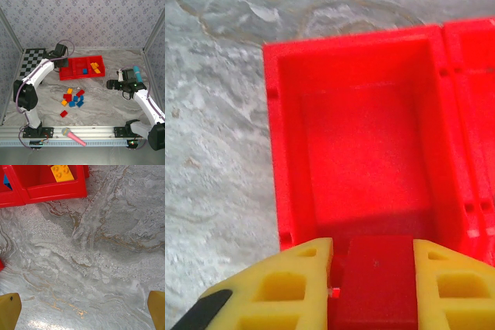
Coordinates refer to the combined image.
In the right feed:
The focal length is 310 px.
How much does the wrist need to advance for the fingertips to be even with the red tray seen at (x=276, y=151)? Give it in centimetres. A rough figure will do. Don't use digits.
ten centimetres
Test item: indicate whether the red tray seen at (x=276, y=151) is located left or right of the gripper.
left
